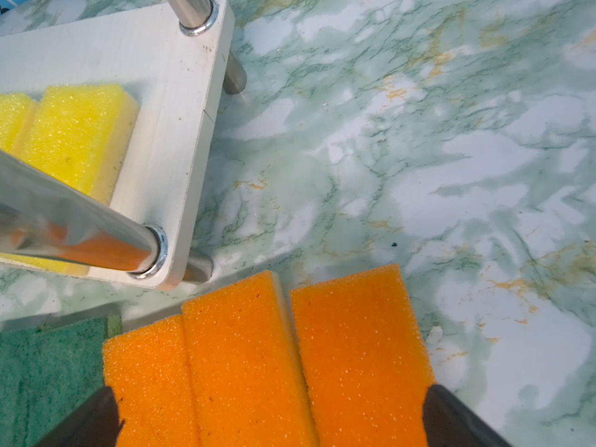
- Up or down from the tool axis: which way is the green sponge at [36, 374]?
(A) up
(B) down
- (B) down
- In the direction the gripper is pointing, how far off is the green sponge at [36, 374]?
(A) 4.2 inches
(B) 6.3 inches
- (A) 4.2 inches
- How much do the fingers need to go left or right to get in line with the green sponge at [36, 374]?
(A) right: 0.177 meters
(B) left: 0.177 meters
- (B) left: 0.177 meters
